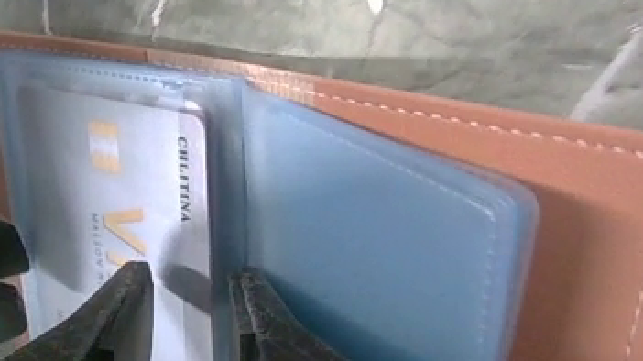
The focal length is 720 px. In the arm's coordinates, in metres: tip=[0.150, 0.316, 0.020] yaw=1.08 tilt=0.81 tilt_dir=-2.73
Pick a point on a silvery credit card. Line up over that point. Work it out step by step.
Silvery credit card: at (114, 185)
Spot straight below the gripper: (203, 272)
Offset right in the picture ≈ -0.024 m
Offset up in the picture ≈ 0.013 m
Picture right, in the arm's axes = (cos(yaw), sin(yaw)) = (cos(1.08), sin(1.08)) = (0.471, 0.882)
Picture up, in the arm's axes = (-sin(yaw), cos(yaw)) = (-0.882, 0.471)
Move = offset right × picture right + offset up × picture up = -0.024 × (0.471, 0.882) + 0.013 × (-0.882, 0.471) = (-0.023, -0.015) m
Goal = tip + move = (0.150, 0.316) + (-0.023, -0.015) = (0.127, 0.301) m
Length of the move = √((-0.023)² + (-0.015)²) = 0.027 m
Lined up to begin with (within 0.02 m)? 0.027 ≥ 0.02, so no
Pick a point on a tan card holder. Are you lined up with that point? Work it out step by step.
Tan card holder: at (618, 191)
Spot straight below the gripper: (203, 272)
Offset right in the picture ≈ 0.071 m
Offset up in the picture ≈ 0.035 m
Picture right, in the arm's axes = (cos(yaw), sin(yaw)) = (cos(1.08), sin(1.08)) = (0.471, 0.882)
Picture up, in the arm's axes = (-sin(yaw), cos(yaw)) = (-0.882, 0.471)
Move = offset right × picture right + offset up × picture up = 0.071 × (0.471, 0.882) + 0.035 × (-0.882, 0.471) = (0.003, 0.079) m
Goal = tip + move = (0.150, 0.316) + (0.003, 0.079) = (0.153, 0.395) m
Length of the move = √(0.003² + 0.079²) = 0.079 m
Lined up (within 0.02 m)? 0.079 ≥ 0.02, so no
